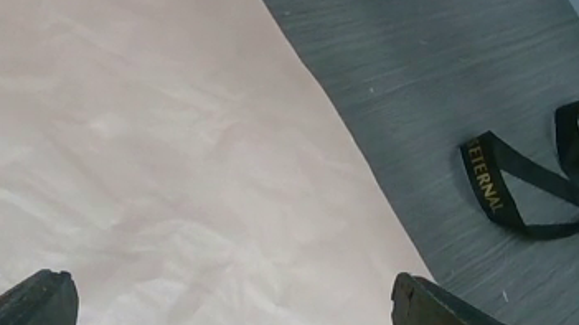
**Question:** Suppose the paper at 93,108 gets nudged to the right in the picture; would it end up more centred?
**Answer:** Yes.

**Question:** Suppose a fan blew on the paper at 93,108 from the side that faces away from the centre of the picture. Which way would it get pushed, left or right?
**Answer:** Right.

